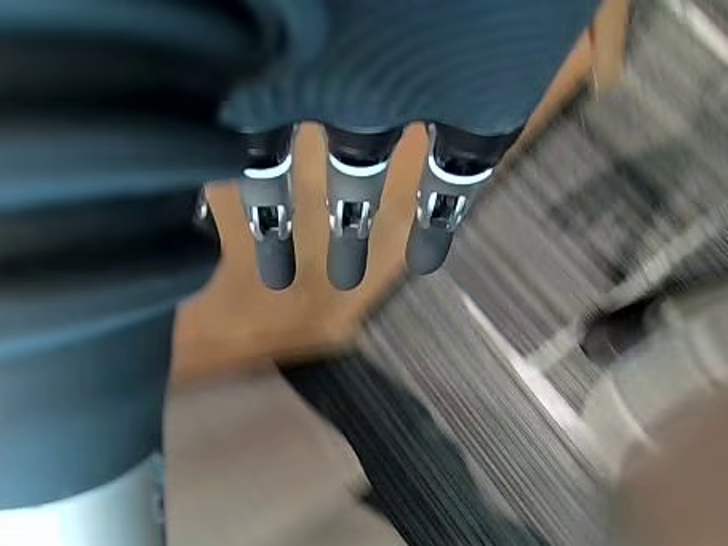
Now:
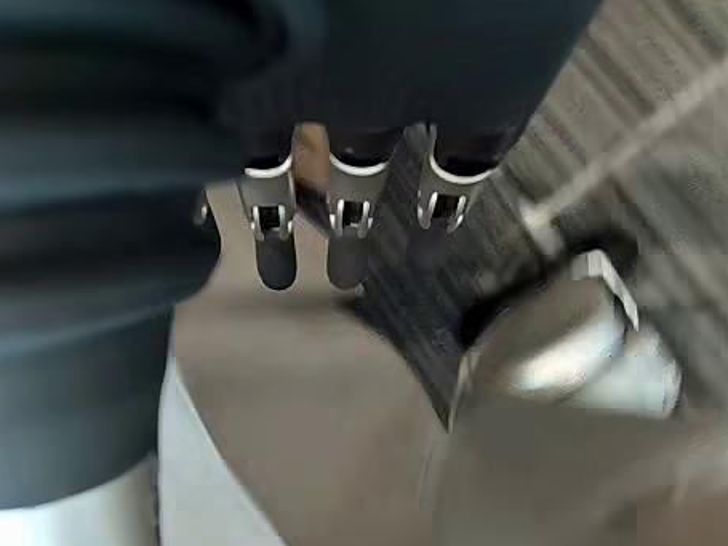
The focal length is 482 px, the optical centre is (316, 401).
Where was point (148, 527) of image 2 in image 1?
on the gripper
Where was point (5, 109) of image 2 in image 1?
on the gripper
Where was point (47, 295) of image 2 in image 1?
on the gripper
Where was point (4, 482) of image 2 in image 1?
on the gripper
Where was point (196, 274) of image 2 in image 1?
on the gripper
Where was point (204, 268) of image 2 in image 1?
on the gripper
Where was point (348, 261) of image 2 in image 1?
on the gripper
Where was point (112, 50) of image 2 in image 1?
on the gripper
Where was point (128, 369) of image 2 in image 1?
on the gripper
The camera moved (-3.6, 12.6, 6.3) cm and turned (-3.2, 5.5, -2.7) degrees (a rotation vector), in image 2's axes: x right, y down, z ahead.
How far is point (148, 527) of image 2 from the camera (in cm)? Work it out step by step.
In image 1: it moves with the camera, so can't triangulate
Depth by eye ≈ 7.5 cm
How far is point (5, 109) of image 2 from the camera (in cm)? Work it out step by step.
In image 1: it moves with the camera, so can't triangulate
Depth by eye ≈ 4.1 cm
